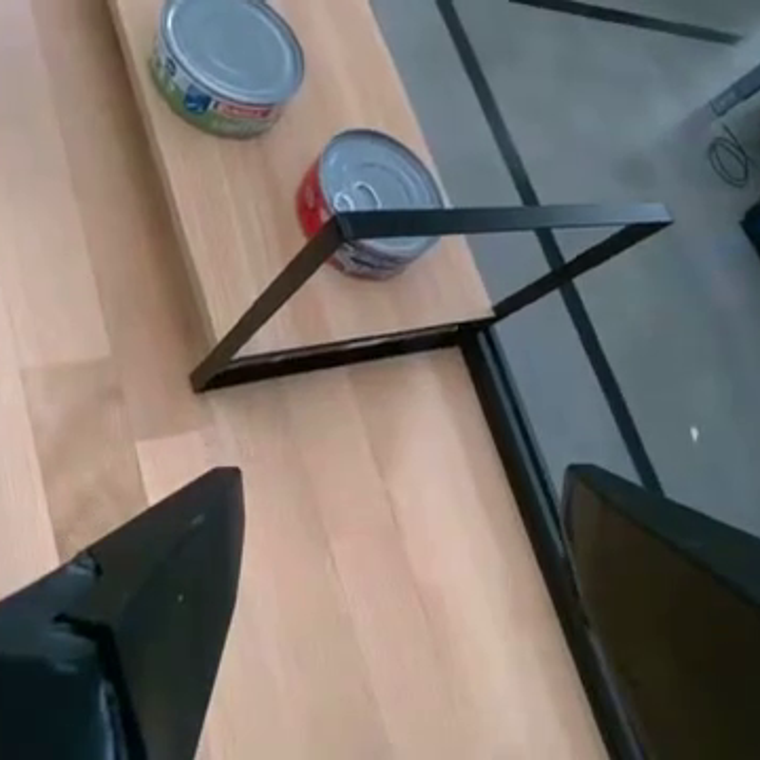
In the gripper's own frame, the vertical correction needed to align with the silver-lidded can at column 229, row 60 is 8.7cm up.
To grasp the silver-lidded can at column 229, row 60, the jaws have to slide left.
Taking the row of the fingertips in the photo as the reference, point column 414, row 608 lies below it.
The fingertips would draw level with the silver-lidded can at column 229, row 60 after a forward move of 32.2cm.
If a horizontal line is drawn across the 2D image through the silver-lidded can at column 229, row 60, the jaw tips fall below it.
